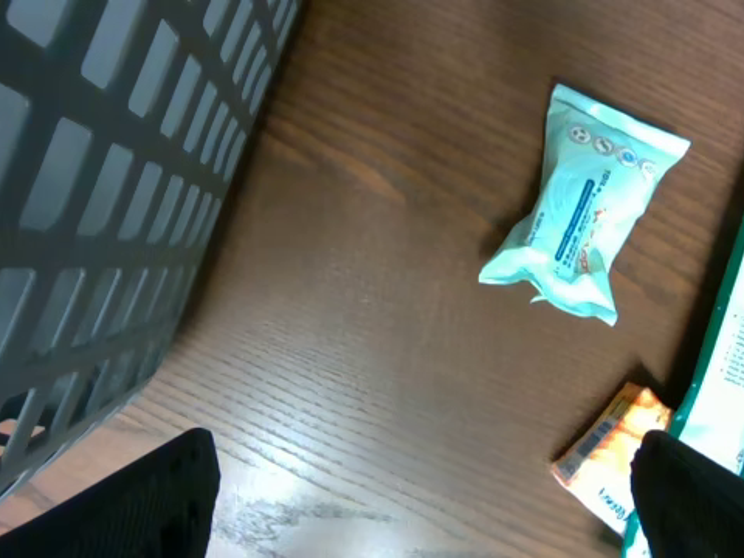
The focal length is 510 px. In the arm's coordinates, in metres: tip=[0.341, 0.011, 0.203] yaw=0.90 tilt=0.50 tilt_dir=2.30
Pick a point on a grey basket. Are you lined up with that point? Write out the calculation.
Grey basket: at (92, 95)
Going straight down, the gripper lands at: (387, 347)
Offset right in the image ≈ -0.073 m
Offset up in the image ≈ 0.076 m
Image right, in the arm's axes = (cos(yaw), sin(yaw)) = (cos(0.90), sin(0.90)) = (0.622, 0.783)
Image up, in the arm's axes = (-sin(yaw), cos(yaw)) = (-0.783, 0.622)
Move = offset right × image right + offset up × image up = -0.073 × (0.622, 0.783) + 0.076 × (-0.783, 0.622) = (-0.105, -0.010) m
Target = tip + move = (0.341, 0.011) + (-0.105, -0.010) = (0.236, 0.001) m
Length of the move = √((-0.105)² + (-0.010)²) = 0.105 m
Lined up (within 0.02 m)? 0.105 ≥ 0.02, so no
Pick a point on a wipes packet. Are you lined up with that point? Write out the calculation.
Wipes packet: at (611, 154)
Going straight down, the gripper lands at: (387, 347)
Offset right in the image ≈ 0.125 m
Offset up in the image ≈ 0.112 m
Image right, in the arm's axes = (cos(yaw), sin(yaw)) = (cos(0.90), sin(0.90)) = (0.622, 0.783)
Image up, in the arm's axes = (-sin(yaw), cos(yaw)) = (-0.783, 0.622)
Move = offset right × image right + offset up × image up = 0.125 × (0.622, 0.783) + 0.112 × (-0.783, 0.622) = (-0.010, 0.168) m
Target = tip + move = (0.341, 0.011) + (-0.010, 0.168) = (0.331, 0.179) m
Length of the move = √((-0.010)² + 0.168²) = 0.168 m
Lined up (within 0.02 m)? 0.168 ≥ 0.02, so no
